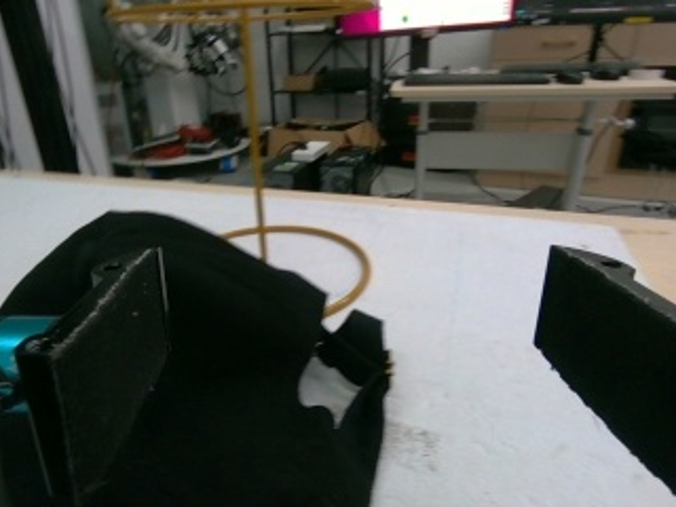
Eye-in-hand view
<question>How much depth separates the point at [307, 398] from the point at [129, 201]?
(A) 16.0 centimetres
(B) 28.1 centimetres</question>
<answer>(B)</answer>
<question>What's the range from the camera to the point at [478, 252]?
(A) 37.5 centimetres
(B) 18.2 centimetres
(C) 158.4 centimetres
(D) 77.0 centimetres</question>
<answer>(A)</answer>
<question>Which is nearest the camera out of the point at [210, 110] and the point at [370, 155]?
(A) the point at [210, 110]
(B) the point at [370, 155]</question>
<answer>(B)</answer>
